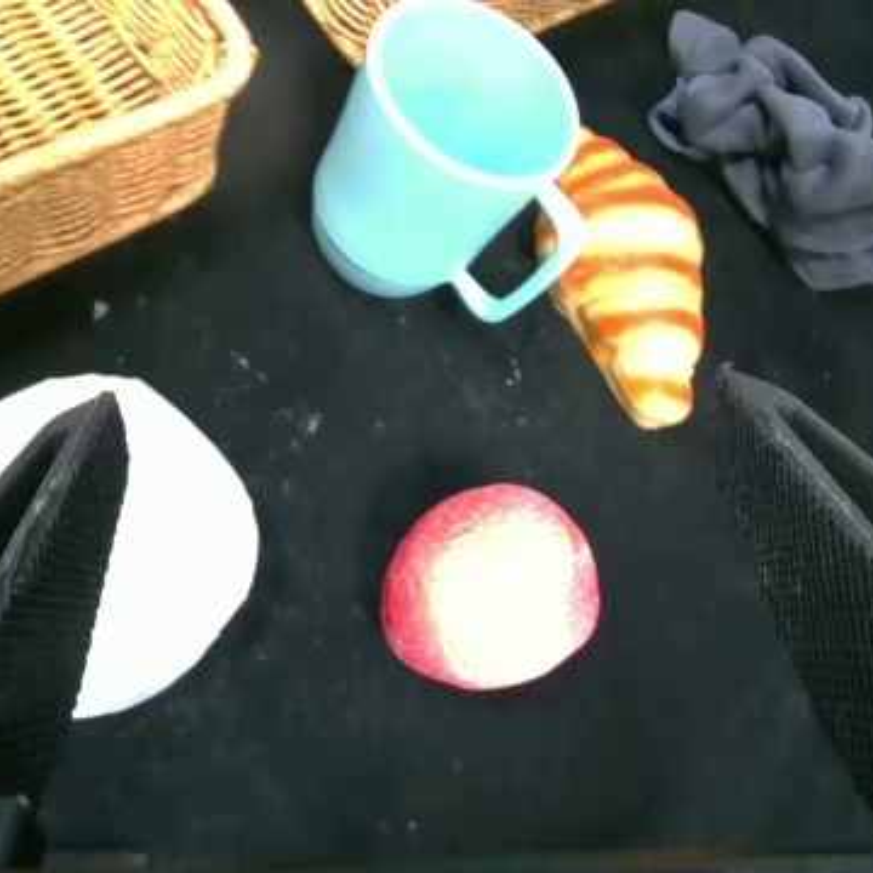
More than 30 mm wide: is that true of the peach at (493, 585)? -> Yes.
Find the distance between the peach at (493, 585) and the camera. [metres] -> 0.241 m.
